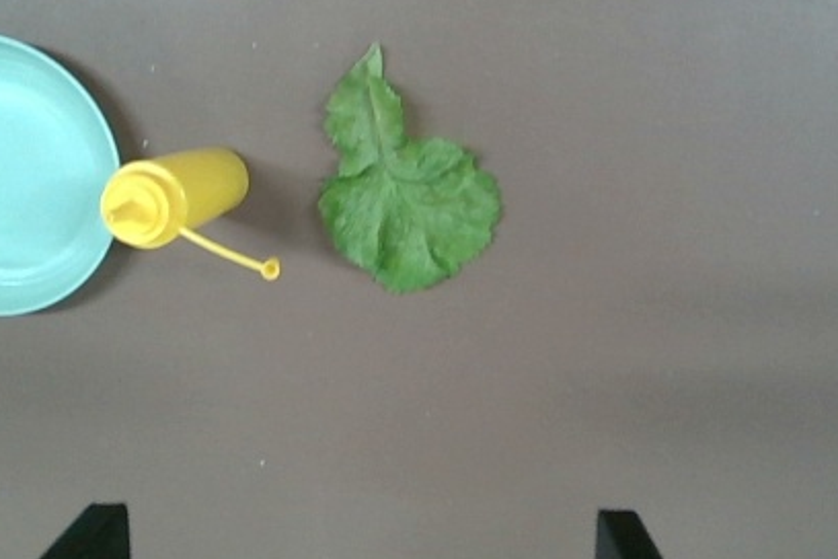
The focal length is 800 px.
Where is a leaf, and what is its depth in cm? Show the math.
Location: (409, 208)
Endpoints: (327, 114), (461, 264)
Size in the image = √((461 − 327)² + (264 − 114)²) = 201 px
Physical size ≈ 14.2 cm
Distance from the camera = focal length × physical size / size in the image = 800 × 14.2 / 201 = 56.5 cm
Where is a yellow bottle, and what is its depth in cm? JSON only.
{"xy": [159, 198], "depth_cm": 42.2}
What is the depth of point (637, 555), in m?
0.13
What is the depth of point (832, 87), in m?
0.54
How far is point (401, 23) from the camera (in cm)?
54.5
